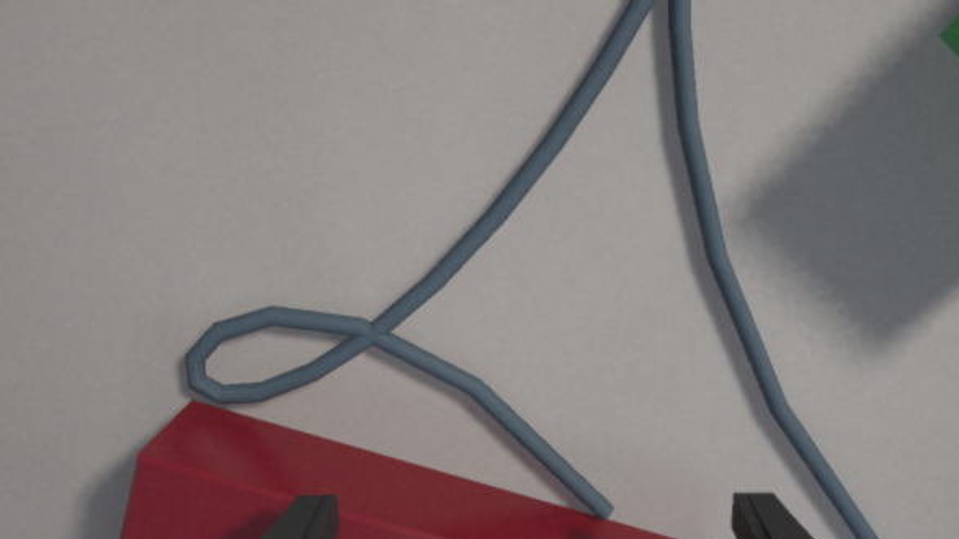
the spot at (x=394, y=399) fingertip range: 4.3 cm
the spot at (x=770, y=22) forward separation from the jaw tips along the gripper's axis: 3.6 cm
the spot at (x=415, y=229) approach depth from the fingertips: 3.4 cm
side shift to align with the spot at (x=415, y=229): 2.2 cm left
